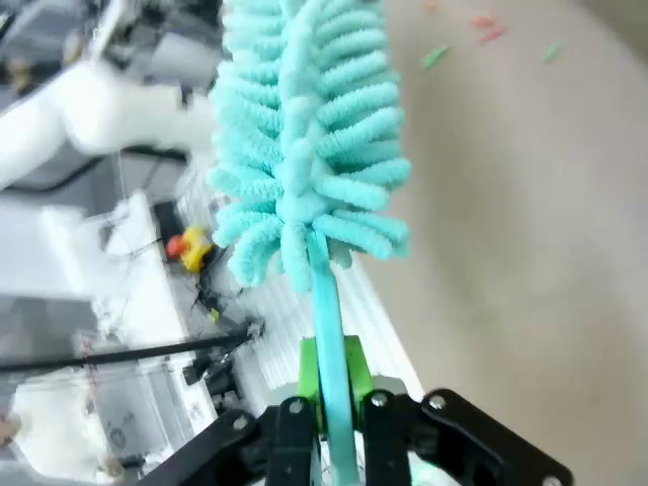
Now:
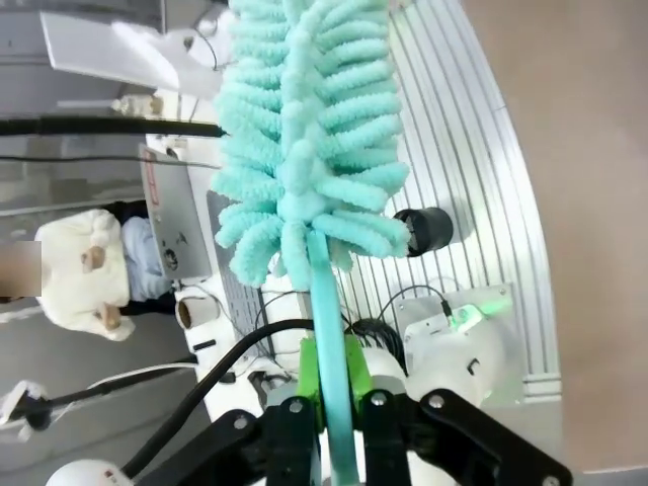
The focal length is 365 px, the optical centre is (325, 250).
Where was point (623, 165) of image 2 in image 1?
[518, 325]
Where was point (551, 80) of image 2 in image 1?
[412, 240]
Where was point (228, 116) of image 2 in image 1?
moved
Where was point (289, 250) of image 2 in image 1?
moved
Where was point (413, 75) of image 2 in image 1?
hidden
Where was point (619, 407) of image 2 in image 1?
out of view
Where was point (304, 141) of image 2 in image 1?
moved
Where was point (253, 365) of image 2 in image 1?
out of view
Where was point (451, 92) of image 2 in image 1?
hidden
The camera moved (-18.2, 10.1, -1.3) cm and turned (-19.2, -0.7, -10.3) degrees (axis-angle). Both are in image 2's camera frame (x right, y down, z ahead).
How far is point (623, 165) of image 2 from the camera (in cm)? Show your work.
Same point in image 1: (518, 325)
Lens distortion: too large to triangulate
Estimated depth ≈ 32.8 cm
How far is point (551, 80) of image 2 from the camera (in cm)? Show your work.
Same point in image 1: (412, 240)
Lens distortion: too large to triangulate
Estimated depth ≈ 36.9 cm
